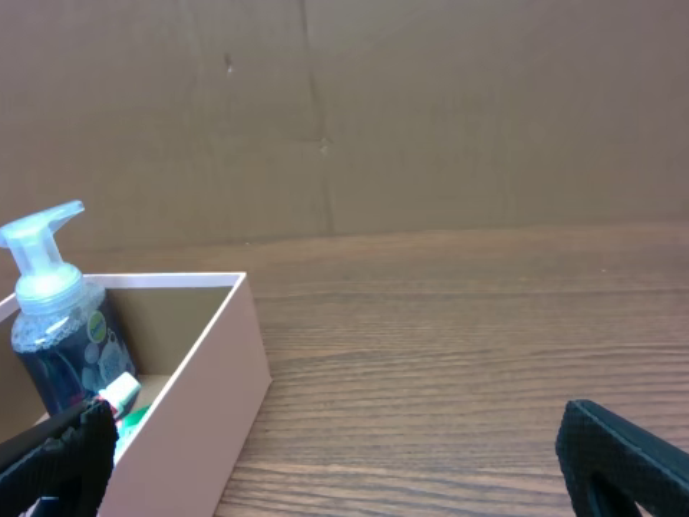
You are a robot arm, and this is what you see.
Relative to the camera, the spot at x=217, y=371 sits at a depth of 11.3 inches.
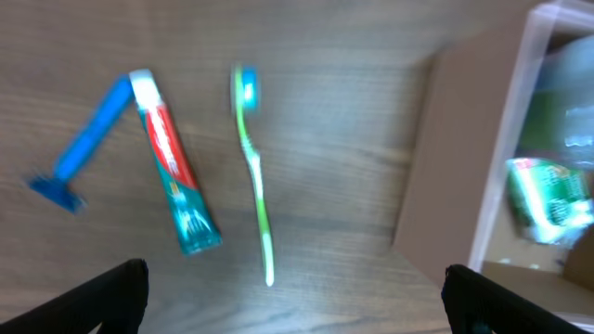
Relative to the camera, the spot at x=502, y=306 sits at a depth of 2.7 inches.
